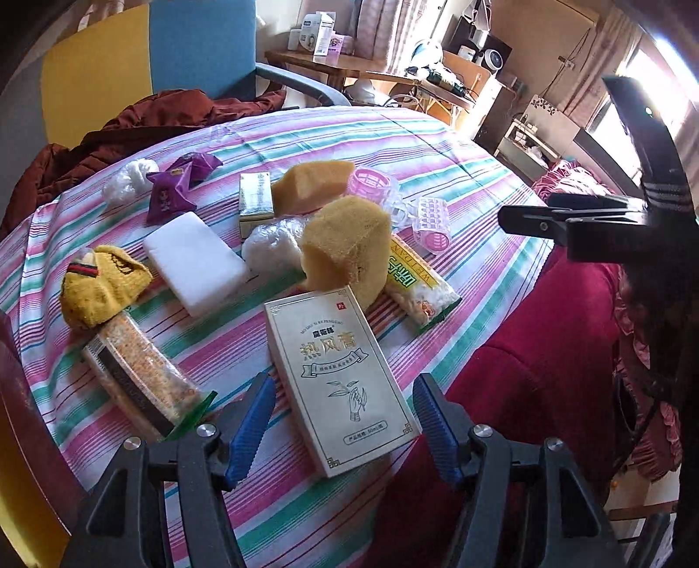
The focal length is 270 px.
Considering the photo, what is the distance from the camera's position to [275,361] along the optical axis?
16.2 centimetres

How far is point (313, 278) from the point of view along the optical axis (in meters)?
0.170

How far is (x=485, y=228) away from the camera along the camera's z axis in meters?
0.325

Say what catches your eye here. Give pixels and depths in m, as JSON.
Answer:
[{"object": "purple pouch", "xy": [175, 188], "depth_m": 0.205}, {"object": "striped tablecloth", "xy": [459, 175], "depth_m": 0.399}, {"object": "grain bar", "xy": [140, 376], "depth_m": 0.128}, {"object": "white foam block", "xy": [195, 262], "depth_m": 0.183}, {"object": "WEIDAN snack pack", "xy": [420, 284], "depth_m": 0.212}, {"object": "cream medicine box", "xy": [339, 385], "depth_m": 0.126}]

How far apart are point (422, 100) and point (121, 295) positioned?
1.922m

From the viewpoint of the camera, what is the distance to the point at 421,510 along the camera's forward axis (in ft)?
0.379

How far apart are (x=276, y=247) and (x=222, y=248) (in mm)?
46

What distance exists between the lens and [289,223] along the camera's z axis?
201 mm

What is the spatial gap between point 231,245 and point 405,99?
1.156 m

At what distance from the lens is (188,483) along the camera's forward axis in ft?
0.165

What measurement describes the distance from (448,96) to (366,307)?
1.729 m

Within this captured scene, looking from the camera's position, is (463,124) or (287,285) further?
(463,124)

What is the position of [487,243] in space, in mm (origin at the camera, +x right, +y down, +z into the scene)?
(186, -80, 307)

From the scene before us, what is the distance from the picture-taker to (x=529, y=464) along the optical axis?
0.191 ft

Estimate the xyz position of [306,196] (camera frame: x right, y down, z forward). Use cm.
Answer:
(-3.1, -8.9, 20.6)

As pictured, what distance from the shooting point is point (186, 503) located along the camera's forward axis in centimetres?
4.4

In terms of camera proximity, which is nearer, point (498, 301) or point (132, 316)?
point (132, 316)

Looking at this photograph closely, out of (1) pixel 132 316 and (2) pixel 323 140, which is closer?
(1) pixel 132 316
